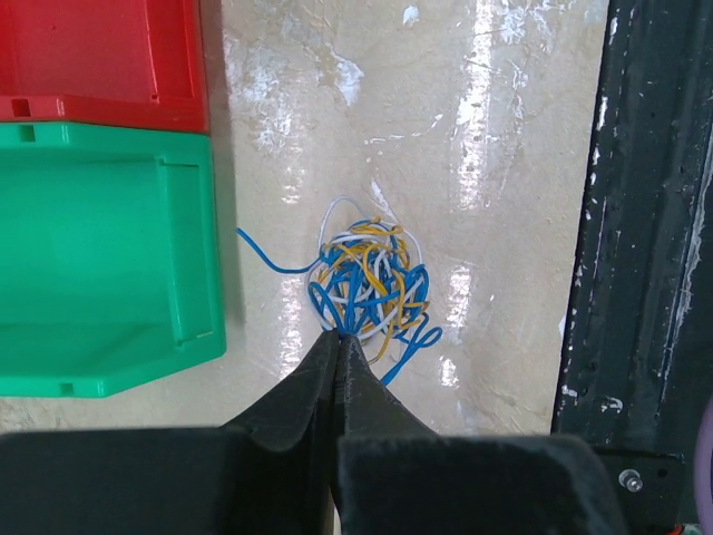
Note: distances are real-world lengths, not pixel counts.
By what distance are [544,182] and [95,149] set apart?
23.0cm

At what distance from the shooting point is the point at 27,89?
0.800ft

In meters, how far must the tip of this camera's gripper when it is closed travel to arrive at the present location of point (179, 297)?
0.114

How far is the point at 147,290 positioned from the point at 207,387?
7.2 centimetres

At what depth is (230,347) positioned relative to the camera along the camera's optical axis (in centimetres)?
27.4

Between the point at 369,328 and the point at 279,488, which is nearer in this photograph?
the point at 279,488

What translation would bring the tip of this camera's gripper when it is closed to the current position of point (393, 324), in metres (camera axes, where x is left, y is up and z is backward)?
(-0.022, -0.001, -0.055)

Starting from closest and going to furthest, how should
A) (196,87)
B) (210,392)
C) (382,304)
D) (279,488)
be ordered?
(279,488) < (382,304) < (196,87) < (210,392)

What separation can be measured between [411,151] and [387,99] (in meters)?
0.032

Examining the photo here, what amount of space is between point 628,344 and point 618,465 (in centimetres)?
8.1

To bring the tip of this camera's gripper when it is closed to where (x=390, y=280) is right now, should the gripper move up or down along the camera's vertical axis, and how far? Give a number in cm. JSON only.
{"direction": "up", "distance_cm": 2.0}

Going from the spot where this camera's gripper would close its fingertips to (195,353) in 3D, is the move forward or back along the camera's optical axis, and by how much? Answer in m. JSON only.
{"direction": "forward", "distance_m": 0.081}

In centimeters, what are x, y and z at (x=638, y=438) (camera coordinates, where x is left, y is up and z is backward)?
(-17.7, -10.8, -27.7)

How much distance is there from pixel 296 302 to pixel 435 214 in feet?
0.325

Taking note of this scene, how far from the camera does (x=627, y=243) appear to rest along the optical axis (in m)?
0.254

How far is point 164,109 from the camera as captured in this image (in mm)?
203

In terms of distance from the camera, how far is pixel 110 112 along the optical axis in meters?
0.186

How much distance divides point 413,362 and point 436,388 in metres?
0.023

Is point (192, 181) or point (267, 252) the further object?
point (267, 252)

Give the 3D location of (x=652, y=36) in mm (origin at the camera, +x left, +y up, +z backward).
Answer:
(-157, 127, -233)

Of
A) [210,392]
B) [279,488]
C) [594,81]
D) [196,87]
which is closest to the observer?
[279,488]

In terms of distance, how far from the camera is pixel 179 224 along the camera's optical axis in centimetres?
21.8

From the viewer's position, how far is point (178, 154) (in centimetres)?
21.1

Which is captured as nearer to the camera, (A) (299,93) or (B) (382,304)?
(B) (382,304)

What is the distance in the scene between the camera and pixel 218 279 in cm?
23.9

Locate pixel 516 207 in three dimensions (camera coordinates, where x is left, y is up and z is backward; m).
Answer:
(-0.090, 0.037, -0.255)

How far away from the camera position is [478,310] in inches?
10.51
